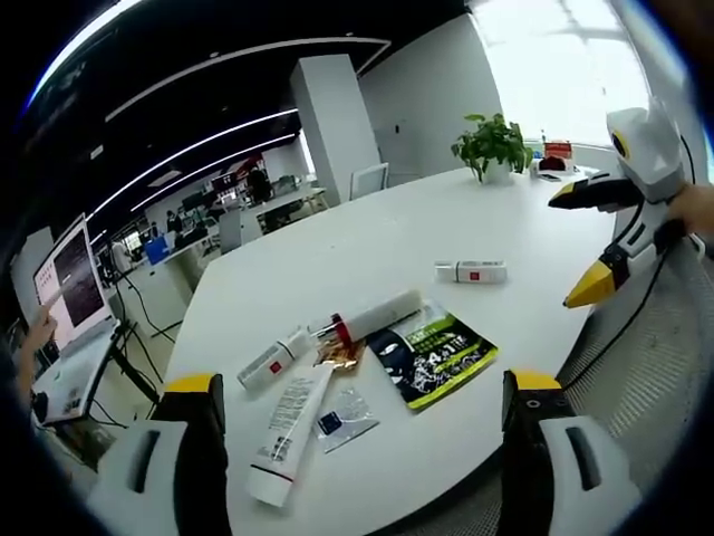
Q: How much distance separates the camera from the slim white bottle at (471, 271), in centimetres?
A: About 34.5 centimeters.
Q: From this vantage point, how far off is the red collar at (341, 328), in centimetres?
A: About 29.8 centimeters.
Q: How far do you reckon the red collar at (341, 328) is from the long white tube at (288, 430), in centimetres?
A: About 14.9 centimeters.
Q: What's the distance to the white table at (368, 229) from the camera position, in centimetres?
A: About 73.3 centimeters.
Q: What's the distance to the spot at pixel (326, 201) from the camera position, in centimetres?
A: About 324.7 centimeters.
